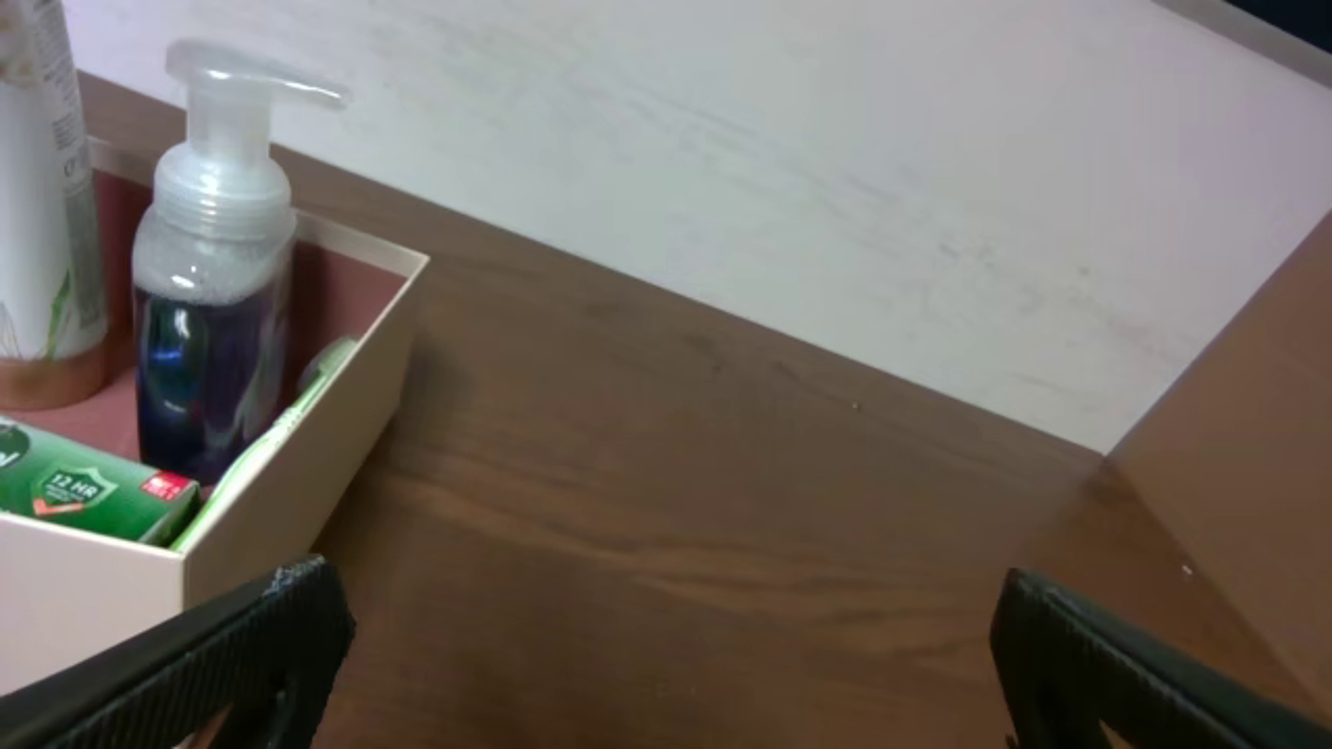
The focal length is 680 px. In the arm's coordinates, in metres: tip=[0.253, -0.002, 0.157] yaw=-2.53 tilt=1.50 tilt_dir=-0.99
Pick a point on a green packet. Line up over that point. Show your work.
Green packet: at (75, 487)
Spot straight below the gripper: below the picture
Gap right in the picture: about -0.163 m
Gap up in the picture: about 0.108 m
Picture right, in the arm's axes = (cos(yaw), sin(yaw)) = (cos(-2.53), sin(-2.53)) = (-0.819, -0.574)
Picture up, in the arm's axes = (-sin(yaw), cos(yaw)) = (0.574, -0.819)
Move = gap right * picture right + gap up * picture up = -0.163 * (-0.819, -0.574) + 0.108 * (0.574, -0.819) = (0.195, 0.005) m
Goal = tip + move = (0.253, -0.002) + (0.195, 0.005) = (0.448, 0.003) m
Length of the move = sqrt(0.195^2 + 0.005^2) = 0.195 m
Lined up before moving (within 0.02 m)? 0.195 >= 0.02, so no
